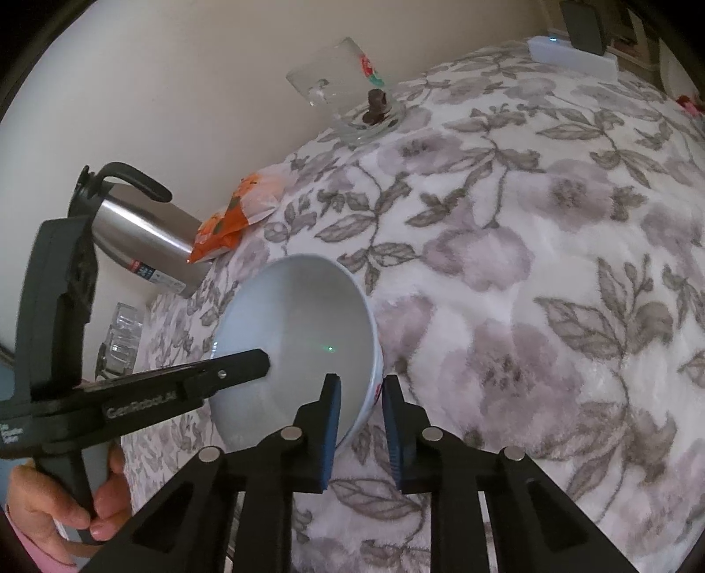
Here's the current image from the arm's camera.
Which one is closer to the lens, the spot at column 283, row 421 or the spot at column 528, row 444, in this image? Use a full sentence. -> Of the spot at column 528, row 444 and the spot at column 283, row 421, the one nearer the lens is the spot at column 528, row 444.
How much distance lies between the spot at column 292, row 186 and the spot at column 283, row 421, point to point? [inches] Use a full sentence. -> Taking depth into account, the spot at column 292, row 186 and the spot at column 283, row 421 are 10.6 inches apart.
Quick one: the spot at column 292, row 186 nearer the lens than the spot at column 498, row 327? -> No.
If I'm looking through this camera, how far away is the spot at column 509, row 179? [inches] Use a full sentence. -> From the lens, the spot at column 509, row 179 is about 5.7 inches away.
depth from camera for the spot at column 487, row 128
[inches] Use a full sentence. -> The camera sees the spot at column 487, row 128 at a depth of 6.7 inches.
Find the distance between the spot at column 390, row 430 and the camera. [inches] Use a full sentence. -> From the lens, the spot at column 390, row 430 is about 3.5 inches away.
